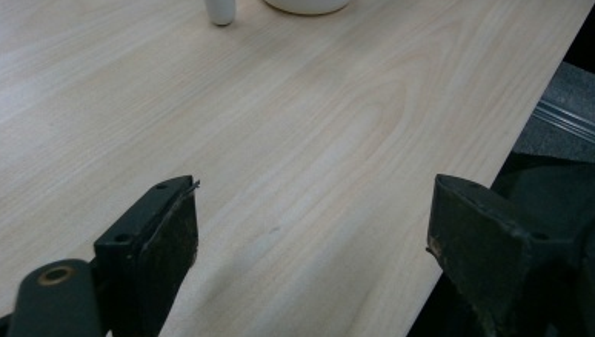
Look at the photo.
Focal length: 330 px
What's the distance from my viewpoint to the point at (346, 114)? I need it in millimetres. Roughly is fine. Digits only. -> 169
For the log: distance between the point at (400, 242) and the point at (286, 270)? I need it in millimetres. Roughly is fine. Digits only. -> 46
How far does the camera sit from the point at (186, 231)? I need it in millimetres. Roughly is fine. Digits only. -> 88
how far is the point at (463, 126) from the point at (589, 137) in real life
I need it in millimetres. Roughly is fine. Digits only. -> 1113
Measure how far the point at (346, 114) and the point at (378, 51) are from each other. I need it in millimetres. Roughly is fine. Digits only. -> 57
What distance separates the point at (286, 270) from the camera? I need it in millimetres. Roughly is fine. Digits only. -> 123
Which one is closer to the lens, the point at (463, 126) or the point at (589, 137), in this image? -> point at (463, 126)
